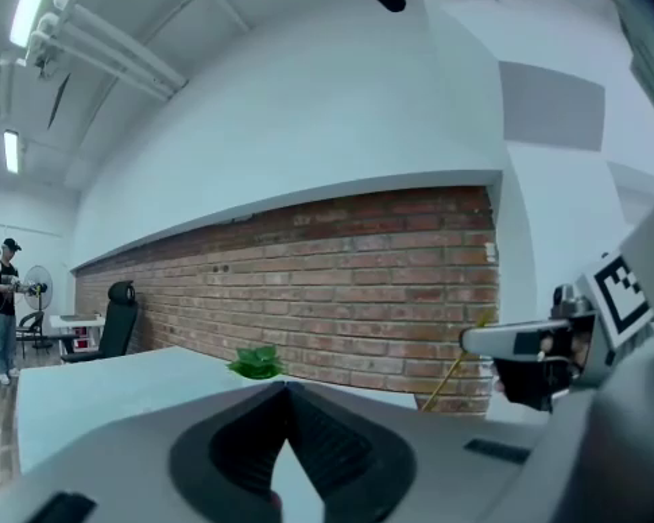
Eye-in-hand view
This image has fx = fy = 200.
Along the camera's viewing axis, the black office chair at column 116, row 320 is 0.910 m out.
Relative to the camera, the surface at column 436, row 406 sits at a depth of 0.552 m.
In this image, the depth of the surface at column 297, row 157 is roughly 0.691 m.
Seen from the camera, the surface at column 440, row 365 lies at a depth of 0.579 m.
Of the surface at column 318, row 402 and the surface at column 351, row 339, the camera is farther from the surface at column 351, row 339.
